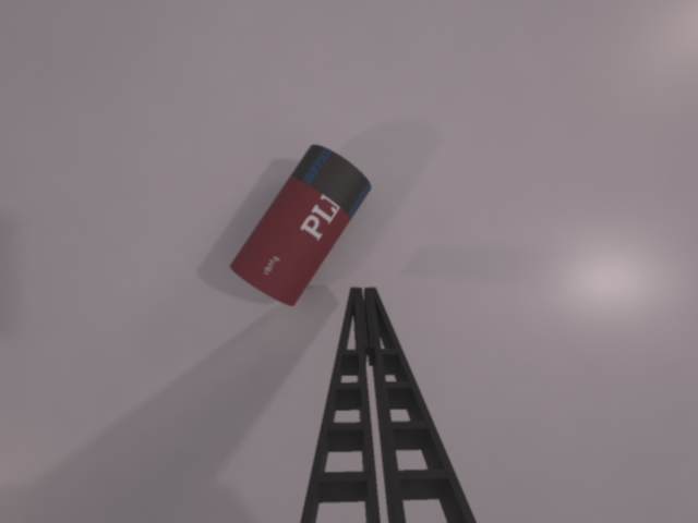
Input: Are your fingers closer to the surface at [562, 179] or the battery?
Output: closer: the battery
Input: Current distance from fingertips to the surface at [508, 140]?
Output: Around 9 centimeters, I'd say.
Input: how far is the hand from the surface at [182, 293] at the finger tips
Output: Close to 7 centimeters.
